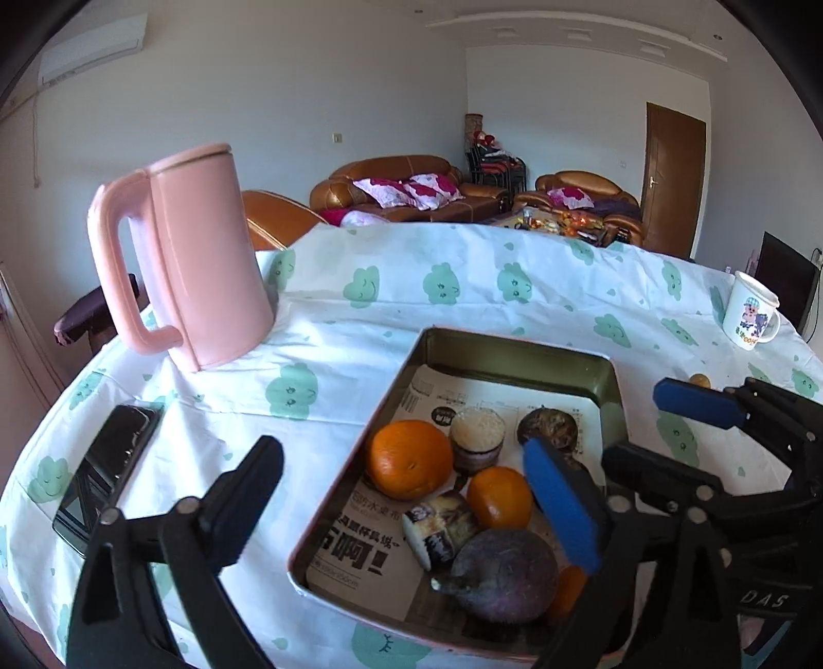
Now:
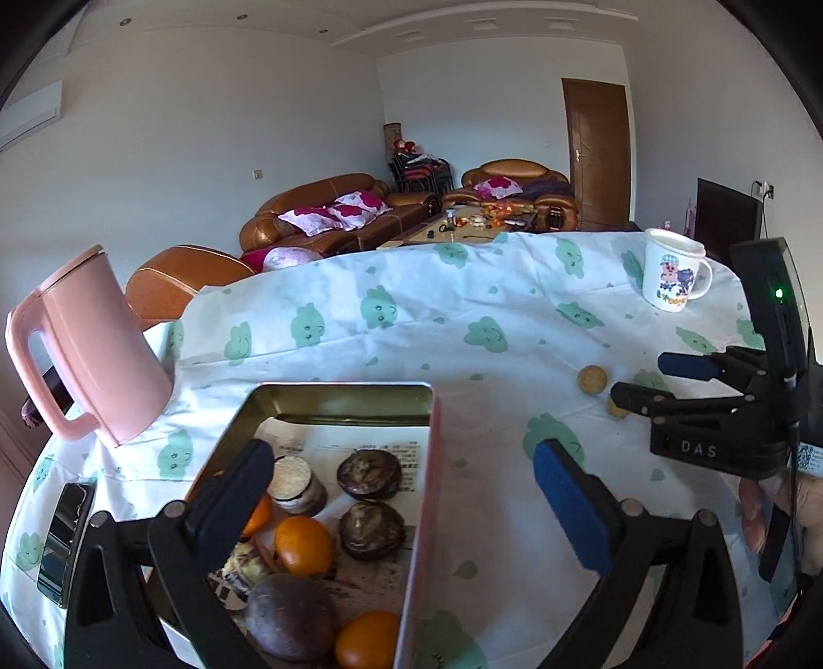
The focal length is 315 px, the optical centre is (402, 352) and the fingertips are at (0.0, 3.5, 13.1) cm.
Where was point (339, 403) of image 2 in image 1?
[507, 361]
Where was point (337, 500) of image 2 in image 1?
[512, 458]
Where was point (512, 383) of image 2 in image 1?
[639, 375]
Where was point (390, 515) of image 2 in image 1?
[585, 469]
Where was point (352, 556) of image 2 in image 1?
[541, 512]
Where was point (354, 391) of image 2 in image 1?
[527, 352]
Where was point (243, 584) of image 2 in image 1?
[446, 546]
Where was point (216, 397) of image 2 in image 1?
[346, 334]
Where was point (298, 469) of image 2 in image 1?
[488, 420]
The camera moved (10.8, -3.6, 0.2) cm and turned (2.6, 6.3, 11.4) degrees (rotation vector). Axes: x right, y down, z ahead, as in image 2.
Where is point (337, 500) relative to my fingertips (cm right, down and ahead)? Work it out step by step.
Same point in image 1: (512, 458)
Lens distortion: too large to triangulate
Depth by eye ≈ 19.2 cm
Right of the camera ≈ -4.4 cm
Down from the camera ≈ 10.0 cm
From the fingertips = (right, down, depth) - fingertips = (-4.4, 10.0, 19.2) - (0.0, 3.5, 13.1) = (-4.4, 6.5, 6.1) cm
Would the fingertips close on that exact spot? no
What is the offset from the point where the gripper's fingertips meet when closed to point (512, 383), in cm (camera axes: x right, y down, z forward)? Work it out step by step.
Same point in image 1: (639, 375)
Lens distortion: too large to triangulate
Depth by eye ≈ 26.2 cm
Right of the camera ≈ 9.5 cm
Down from the camera ≈ 2.7 cm
From the fingertips = (right, down, depth) - fingertips = (9.5, 2.7, 26.2) - (0.0, 3.5, 13.1) = (9.5, -0.8, 13.1) cm
Would the fingertips close on that exact spot? no
